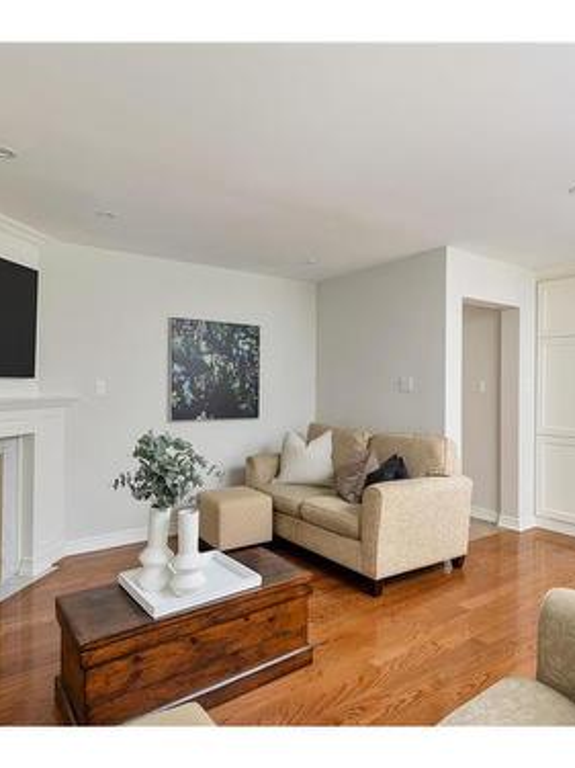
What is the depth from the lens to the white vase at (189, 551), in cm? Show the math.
Edge pixels: (191, 506), (186, 595)
Real size parallel to the image plane ≈ 35.9 cm
Size in the image = √((191 − 186)² + (595 − 506)²) = 89 px
Focal length ≈ 490 px
Distance from the camera = focal length × real size / size in the image = 490 × 35.9 / 89 = 197.7 cm
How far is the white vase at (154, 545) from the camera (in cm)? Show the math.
Edge pixels: (164, 508), (149, 591)
Real size parallel to the image plane ≈ 34.9 cm
Size in the image = √((164 − 149)² + (591 − 508)²) = 84 px
Distance from the camera = focal length × real size / size in the image = 490 × 34.9 / 84 = 203.6 cm
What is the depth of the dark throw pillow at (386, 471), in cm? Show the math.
Edge pixels: (363, 481), (408, 471)
Real size parallel to the image plane ≈ 31.7 cm
Size in the image = √((408 − 363)² + (481 − 471)²) = 46 px
Distance from the camera = focal length × real size / size in the image = 490 × 31.7 / 46 = 337.7 cm
